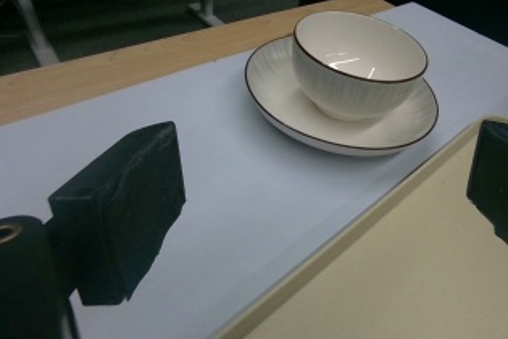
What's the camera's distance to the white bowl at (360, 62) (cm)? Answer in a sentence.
The camera sees the white bowl at (360, 62) at a depth of 34.3 centimeters.
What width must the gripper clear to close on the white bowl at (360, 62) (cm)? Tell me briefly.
The white bowl at (360, 62) is roughly 11.1 centimeters across.
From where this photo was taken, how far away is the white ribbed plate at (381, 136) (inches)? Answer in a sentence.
In this image, the depth of the white ribbed plate at (381, 136) is roughly 12.5 inches.
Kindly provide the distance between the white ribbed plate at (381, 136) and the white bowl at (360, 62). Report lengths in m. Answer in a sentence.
The 3D distance between the white ribbed plate at (381, 136) and the white bowl at (360, 62) comes to 0.079 meters.
